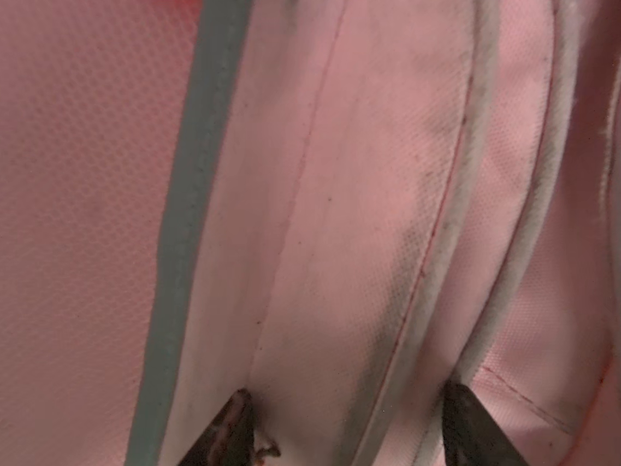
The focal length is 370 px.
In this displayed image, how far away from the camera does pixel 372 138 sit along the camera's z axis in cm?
7.8

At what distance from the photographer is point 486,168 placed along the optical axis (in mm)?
77

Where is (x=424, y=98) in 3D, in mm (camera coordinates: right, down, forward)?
(24, -27, 73)

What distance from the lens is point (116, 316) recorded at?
93 mm

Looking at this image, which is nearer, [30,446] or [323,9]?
[323,9]

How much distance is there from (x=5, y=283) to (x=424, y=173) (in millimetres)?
97

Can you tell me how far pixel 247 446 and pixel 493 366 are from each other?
0.066 m

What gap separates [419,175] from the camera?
0.077m

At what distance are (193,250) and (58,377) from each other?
0.148 ft

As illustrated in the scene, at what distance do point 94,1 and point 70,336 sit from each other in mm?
70

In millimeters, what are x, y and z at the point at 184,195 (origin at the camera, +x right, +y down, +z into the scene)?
(-27, -8, 84)

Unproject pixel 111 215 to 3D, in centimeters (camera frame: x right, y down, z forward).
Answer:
(-4.4, -0.4, 8.8)

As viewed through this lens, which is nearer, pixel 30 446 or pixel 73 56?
pixel 73 56

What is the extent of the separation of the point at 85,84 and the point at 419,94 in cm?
6.9

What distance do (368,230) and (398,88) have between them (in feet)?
0.097

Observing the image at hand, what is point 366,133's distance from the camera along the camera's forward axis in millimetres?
78

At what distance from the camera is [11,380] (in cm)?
9.8

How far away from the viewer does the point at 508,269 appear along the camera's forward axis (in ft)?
0.270

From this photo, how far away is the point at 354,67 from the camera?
0.074 metres

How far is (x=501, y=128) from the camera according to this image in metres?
0.075
